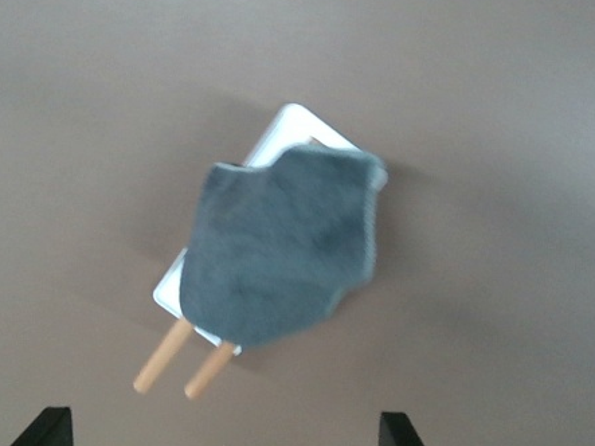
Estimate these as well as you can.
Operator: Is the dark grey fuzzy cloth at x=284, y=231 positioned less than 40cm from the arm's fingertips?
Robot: Yes.
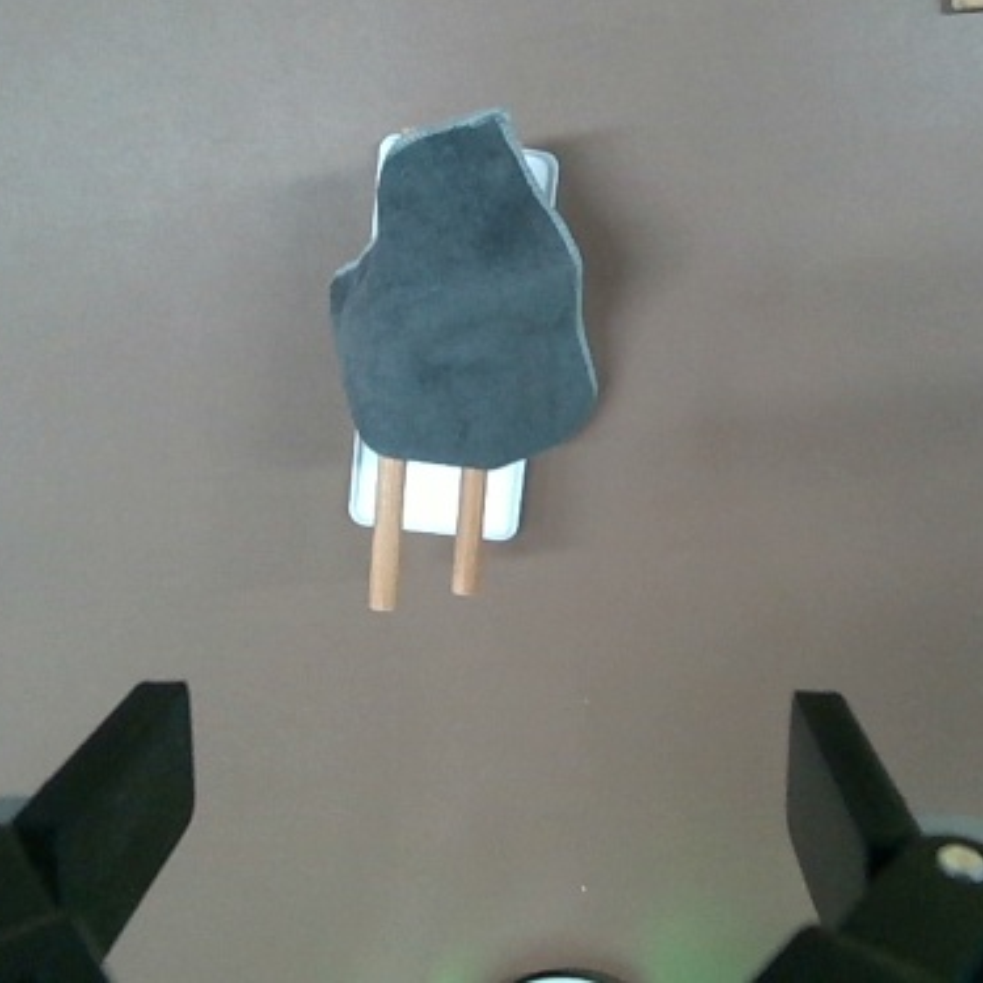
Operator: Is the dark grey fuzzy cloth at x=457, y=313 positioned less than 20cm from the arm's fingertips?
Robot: No.
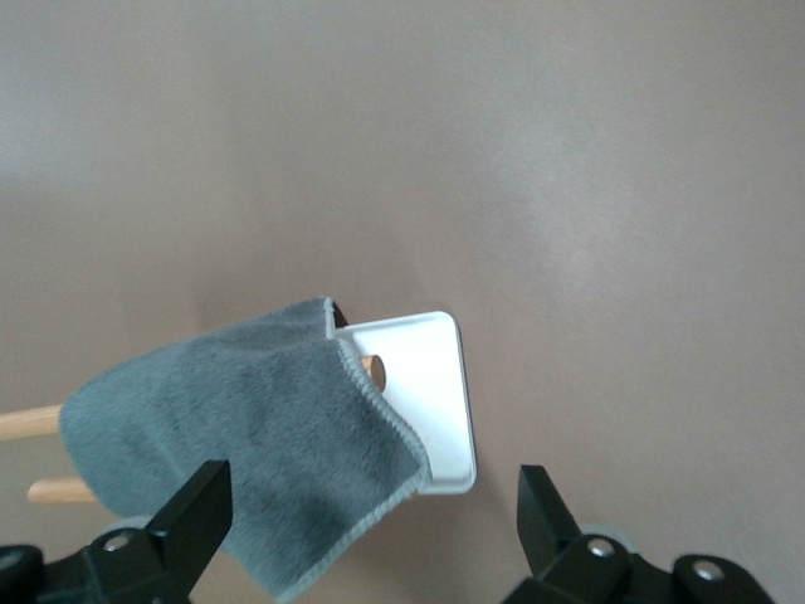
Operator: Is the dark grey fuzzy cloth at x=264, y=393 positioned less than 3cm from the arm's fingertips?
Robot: No.
